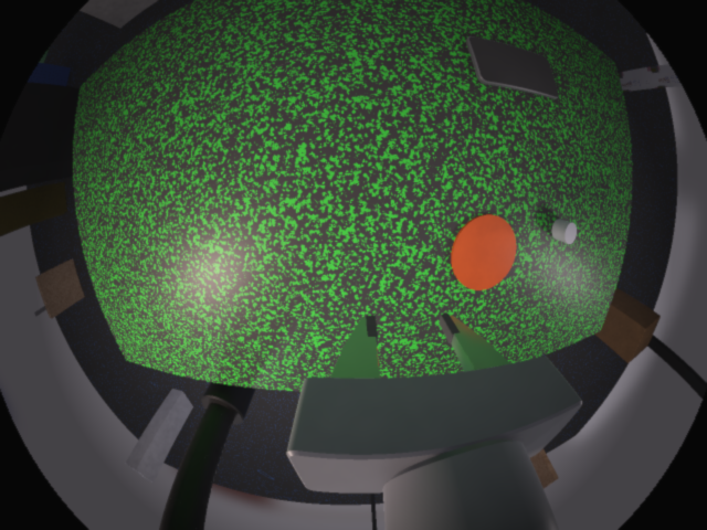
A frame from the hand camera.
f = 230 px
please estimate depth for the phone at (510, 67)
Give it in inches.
6.4 inches.
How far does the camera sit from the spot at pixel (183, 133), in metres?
0.195 metres.
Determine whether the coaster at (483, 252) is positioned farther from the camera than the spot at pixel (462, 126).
Yep.
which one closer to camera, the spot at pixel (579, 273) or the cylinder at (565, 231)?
The cylinder at (565, 231).
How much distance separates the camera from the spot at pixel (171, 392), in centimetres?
129.5 centimetres.
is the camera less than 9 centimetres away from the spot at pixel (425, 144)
Nope.
